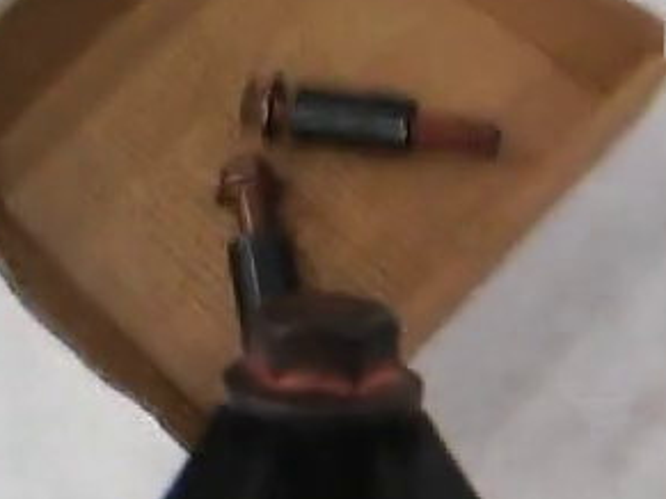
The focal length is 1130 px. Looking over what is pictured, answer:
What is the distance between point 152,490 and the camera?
31.7 centimetres

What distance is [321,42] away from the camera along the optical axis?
36.1cm

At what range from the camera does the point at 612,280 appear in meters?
0.326

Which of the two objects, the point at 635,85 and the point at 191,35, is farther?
the point at 191,35

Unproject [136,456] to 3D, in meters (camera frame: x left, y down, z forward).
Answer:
(0.055, 0.058, 0.321)

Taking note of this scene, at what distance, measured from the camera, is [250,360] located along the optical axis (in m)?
0.115

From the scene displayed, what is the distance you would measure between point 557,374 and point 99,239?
14.1 centimetres

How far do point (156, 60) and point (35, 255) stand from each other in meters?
0.076

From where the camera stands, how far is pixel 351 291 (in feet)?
1.087

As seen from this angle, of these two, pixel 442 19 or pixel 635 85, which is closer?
pixel 635 85

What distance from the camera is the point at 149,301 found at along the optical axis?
336 mm

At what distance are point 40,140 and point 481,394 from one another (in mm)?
160

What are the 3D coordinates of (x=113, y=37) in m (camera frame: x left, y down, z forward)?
(0.073, -0.070, 0.369)

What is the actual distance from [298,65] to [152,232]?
0.234 feet

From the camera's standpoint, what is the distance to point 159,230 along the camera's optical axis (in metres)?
0.344

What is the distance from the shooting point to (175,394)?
1.051 ft

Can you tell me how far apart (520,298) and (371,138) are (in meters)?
0.064

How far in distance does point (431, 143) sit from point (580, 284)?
0.060 metres

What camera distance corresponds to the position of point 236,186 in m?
0.334

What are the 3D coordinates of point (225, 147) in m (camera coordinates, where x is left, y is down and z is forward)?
(0.034, -0.032, 0.351)
